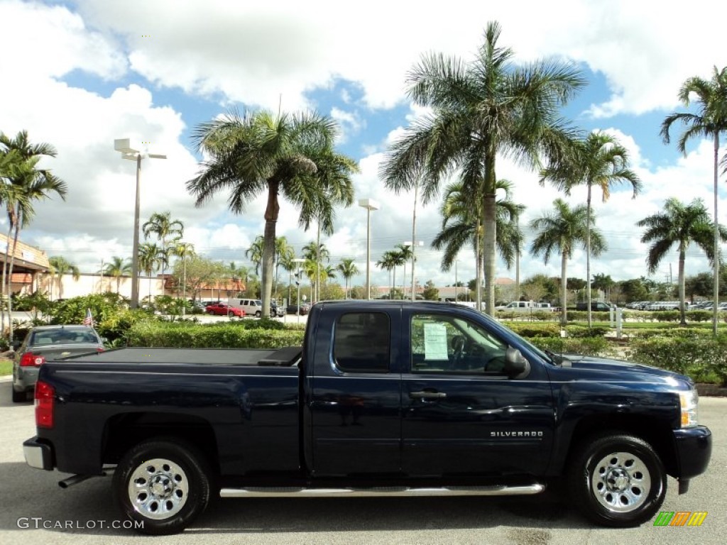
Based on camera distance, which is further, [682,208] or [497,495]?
[682,208]

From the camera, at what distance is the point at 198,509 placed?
14.7 feet

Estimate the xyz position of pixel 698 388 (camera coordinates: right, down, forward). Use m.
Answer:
(7.00, 2.42, 11.82)

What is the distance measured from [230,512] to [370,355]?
1884mm

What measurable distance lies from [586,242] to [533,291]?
121 ft

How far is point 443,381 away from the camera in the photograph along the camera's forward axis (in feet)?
14.8

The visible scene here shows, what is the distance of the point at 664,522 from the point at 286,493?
3151 mm

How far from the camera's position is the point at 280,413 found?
443cm

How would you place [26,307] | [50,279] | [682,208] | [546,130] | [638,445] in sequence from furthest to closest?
[50,279] > [682,208] > [26,307] > [546,130] > [638,445]

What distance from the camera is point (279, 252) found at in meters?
73.4

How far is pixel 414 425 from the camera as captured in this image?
4453 millimetres

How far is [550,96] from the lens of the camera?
15.7 m

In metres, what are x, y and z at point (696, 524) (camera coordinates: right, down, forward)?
(2.75, 2.08, 4.67)

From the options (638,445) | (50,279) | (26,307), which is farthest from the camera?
(50,279)

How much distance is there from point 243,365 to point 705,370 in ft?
37.0

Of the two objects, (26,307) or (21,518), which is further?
(26,307)

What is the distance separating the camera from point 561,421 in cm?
451

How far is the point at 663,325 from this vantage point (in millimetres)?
33469

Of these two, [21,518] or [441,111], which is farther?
[441,111]

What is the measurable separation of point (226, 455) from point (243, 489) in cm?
31

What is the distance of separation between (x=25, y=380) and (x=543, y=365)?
32.4ft

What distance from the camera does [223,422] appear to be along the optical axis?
445 cm

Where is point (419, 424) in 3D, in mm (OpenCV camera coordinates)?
(438, 1197, 4453)
